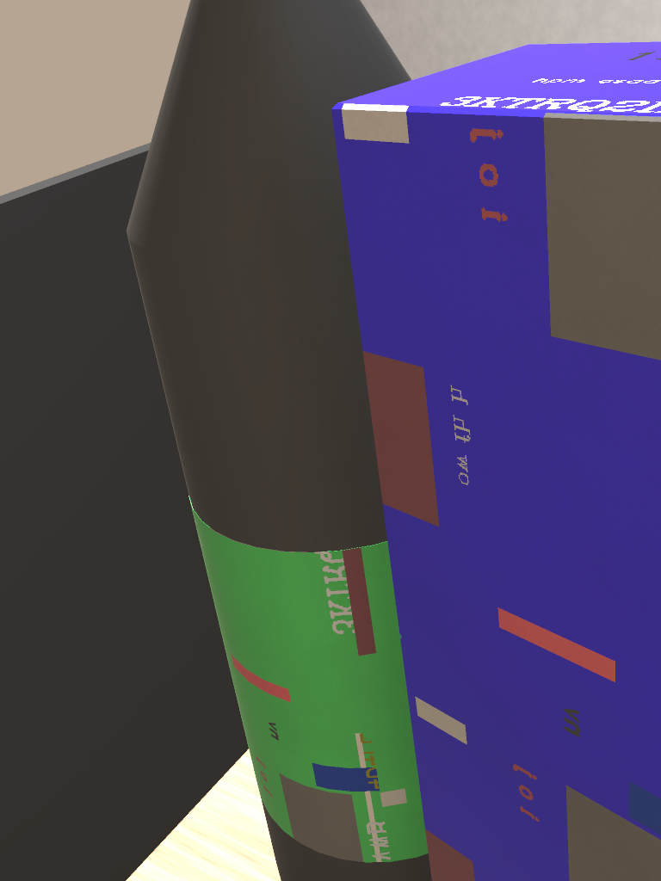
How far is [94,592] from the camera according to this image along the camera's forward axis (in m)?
0.759

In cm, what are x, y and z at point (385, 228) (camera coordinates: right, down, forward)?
(1.0, -3.7, 17.3)

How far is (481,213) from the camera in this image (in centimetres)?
15.6

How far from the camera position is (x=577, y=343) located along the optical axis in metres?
0.153

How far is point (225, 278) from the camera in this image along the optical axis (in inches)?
8.55

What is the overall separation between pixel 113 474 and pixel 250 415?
542 millimetres

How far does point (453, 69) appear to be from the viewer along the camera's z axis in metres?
0.186

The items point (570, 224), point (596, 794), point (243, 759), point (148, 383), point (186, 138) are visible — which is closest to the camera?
point (570, 224)

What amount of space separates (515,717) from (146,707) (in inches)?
26.61

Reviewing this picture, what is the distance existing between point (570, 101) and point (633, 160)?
0.65 inches

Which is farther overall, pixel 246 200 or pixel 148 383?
pixel 148 383

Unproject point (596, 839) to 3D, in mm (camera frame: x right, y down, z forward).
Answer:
(54, 82, 203)

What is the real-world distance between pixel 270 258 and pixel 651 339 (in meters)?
0.094

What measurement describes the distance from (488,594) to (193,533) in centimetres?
66.6

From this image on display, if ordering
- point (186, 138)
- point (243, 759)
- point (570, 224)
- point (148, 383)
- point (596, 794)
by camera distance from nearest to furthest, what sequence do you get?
point (570, 224) → point (596, 794) → point (186, 138) → point (243, 759) → point (148, 383)

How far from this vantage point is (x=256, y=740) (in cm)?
30.3

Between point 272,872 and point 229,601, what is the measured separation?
13.2 centimetres

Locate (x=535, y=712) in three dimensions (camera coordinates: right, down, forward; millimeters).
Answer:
(41, 55, 200)

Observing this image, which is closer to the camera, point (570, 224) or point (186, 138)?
point (570, 224)

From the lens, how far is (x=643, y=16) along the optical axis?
3.687 metres

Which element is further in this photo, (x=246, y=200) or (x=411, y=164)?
(x=246, y=200)

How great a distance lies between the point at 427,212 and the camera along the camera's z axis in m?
0.164

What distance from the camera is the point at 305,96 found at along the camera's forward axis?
8.32 inches
